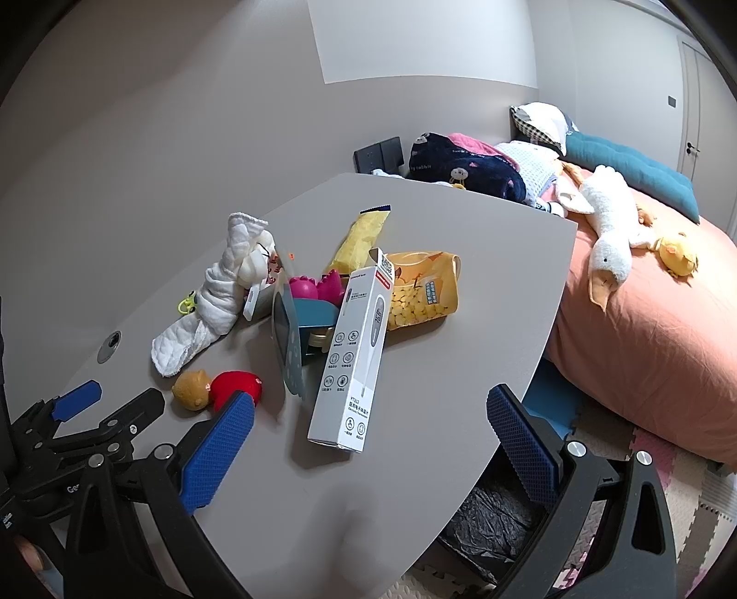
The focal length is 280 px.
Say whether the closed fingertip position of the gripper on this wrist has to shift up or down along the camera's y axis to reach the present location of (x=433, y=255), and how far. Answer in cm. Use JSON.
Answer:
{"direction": "up", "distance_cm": 8.6}

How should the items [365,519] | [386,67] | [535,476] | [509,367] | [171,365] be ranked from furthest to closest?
[386,67] > [171,365] > [509,367] > [365,519] > [535,476]

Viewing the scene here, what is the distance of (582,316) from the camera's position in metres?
0.642

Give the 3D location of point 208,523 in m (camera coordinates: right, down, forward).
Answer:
(-0.120, 0.158, 0.138)

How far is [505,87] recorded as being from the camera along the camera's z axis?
3.555 feet

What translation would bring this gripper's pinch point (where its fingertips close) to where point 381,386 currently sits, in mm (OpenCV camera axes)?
(7, 21, 80)

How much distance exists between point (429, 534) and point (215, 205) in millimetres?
516

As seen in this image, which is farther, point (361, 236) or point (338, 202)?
point (338, 202)

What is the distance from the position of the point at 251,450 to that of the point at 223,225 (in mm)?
398

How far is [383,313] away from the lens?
0.215 meters

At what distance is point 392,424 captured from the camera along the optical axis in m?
0.186

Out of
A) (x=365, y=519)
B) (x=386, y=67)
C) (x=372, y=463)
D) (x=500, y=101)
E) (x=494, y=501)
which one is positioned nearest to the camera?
(x=365, y=519)

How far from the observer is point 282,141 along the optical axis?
1.461 feet

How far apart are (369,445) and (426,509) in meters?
0.060

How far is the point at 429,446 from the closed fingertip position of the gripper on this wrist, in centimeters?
7.8

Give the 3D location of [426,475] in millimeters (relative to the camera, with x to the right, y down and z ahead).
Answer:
(36, 106, 156)

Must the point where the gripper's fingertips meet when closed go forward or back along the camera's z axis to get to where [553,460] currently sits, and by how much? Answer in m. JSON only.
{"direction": "back", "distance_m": 0.071}

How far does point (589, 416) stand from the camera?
749 millimetres

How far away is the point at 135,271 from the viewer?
1.086ft

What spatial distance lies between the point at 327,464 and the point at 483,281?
0.221 m

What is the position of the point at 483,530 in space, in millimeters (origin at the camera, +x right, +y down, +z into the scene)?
(325, 630, 580)

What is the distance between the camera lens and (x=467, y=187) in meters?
0.566

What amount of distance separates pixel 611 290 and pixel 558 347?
0.880ft

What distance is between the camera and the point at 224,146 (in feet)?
1.204

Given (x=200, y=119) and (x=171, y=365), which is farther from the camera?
(x=200, y=119)

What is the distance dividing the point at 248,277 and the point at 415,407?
7.39 inches

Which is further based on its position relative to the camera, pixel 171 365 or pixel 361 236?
pixel 361 236
